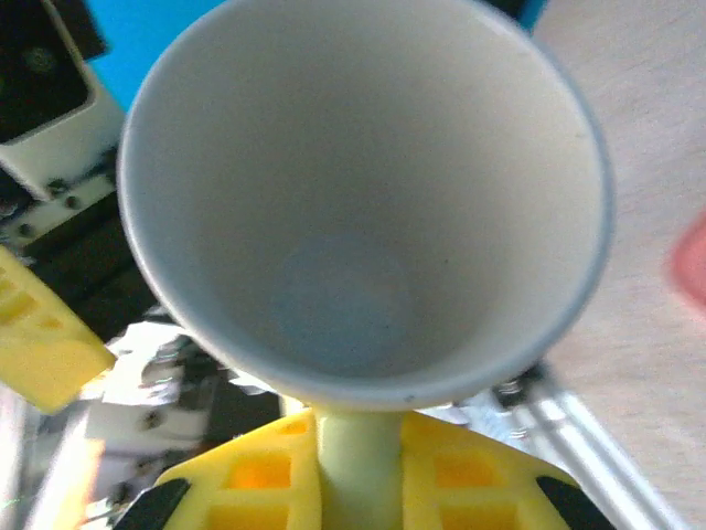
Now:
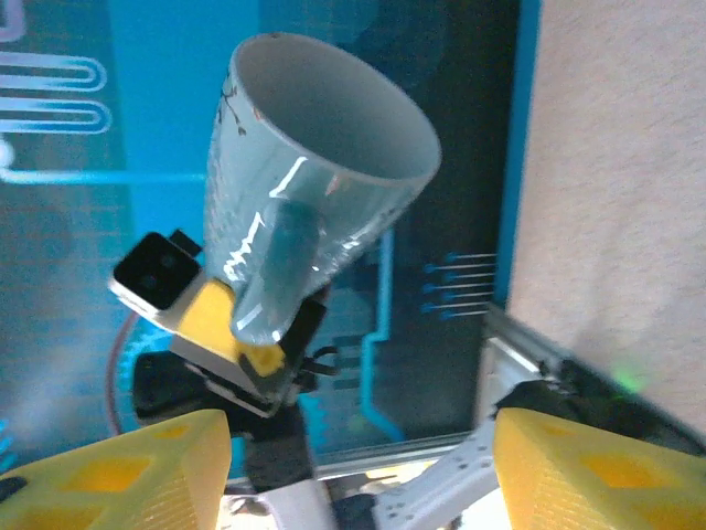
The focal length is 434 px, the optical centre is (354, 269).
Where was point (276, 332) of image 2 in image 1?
moved
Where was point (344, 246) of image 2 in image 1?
moved
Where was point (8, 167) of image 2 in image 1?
out of view
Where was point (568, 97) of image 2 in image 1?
[572, 20]
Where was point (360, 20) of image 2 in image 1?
out of view
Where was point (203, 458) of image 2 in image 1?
on the gripper
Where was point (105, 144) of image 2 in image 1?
out of view
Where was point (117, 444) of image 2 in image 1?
on the gripper
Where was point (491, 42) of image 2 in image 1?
out of view
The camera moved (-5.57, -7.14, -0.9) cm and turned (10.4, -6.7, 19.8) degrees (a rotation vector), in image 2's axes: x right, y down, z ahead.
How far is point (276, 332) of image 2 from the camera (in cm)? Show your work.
In image 1: it moved, so can't triangulate
Depth by eye ≈ 14.4 cm
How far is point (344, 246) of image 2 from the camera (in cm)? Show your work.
In image 1: it moved, so can't triangulate
Depth by eye ≈ 16.1 cm
